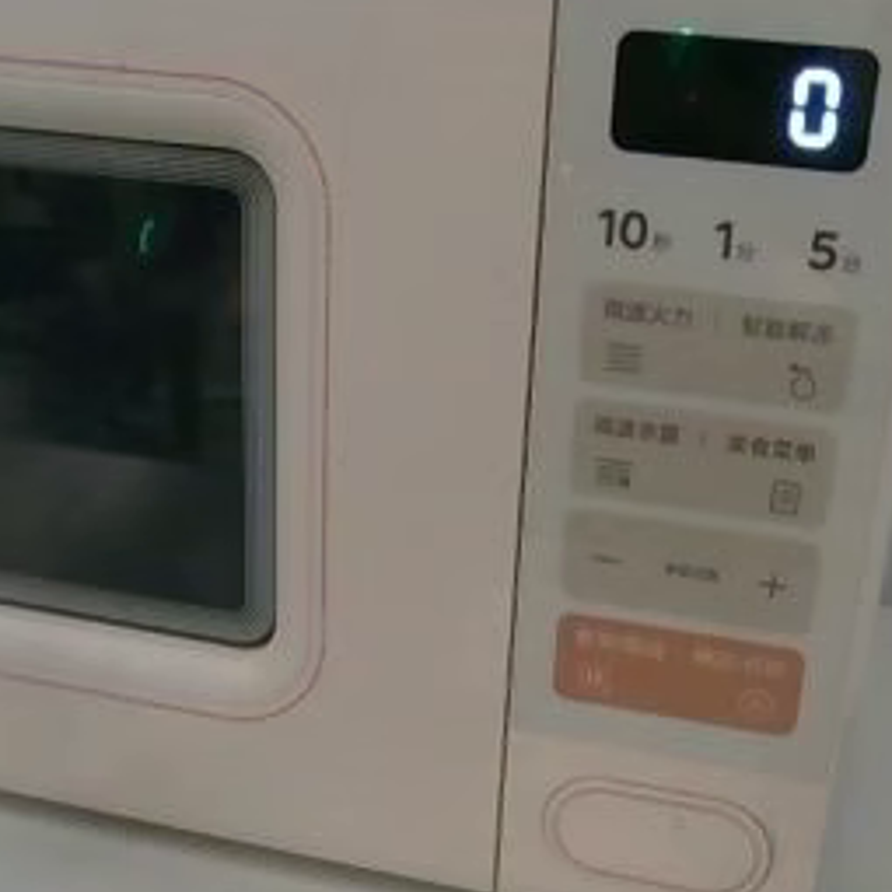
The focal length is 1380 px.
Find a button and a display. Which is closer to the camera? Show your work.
Button: at (634, 830), depth ~ 34.8 cm
Display: at (697, 96), depth ~ 28.1 cm
Comparison: 28.1 < 34.8
Closer to the camera: display
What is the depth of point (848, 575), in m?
0.311
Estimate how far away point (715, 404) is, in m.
0.304
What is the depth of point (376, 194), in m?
0.307
